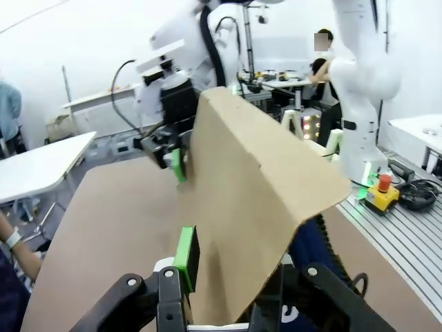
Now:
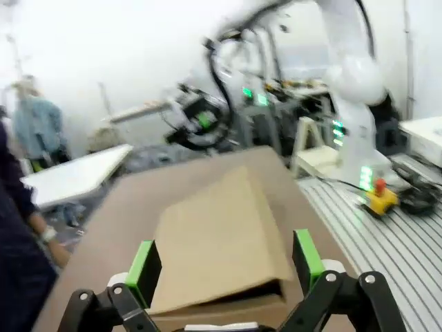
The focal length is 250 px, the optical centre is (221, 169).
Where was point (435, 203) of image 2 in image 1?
[433, 199]
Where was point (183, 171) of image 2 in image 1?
hidden
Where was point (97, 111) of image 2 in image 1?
[56, 97]
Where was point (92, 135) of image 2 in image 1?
[50, 122]
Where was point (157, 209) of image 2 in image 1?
[146, 208]
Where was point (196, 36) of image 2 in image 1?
[164, 22]
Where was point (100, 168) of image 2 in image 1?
[65, 157]
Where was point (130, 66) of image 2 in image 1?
[93, 50]
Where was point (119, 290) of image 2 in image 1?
on the gripper
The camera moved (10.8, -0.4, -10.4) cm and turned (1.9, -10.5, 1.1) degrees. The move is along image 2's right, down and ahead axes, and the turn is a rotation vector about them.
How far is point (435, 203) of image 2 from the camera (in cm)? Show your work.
In image 1: (433, 199)
Lens distortion: too large to triangulate
Estimated depth ~ 52.4 cm
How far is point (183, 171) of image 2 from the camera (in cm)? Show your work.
In image 1: hidden, so can't triangulate
Estimated depth ~ 84.2 cm
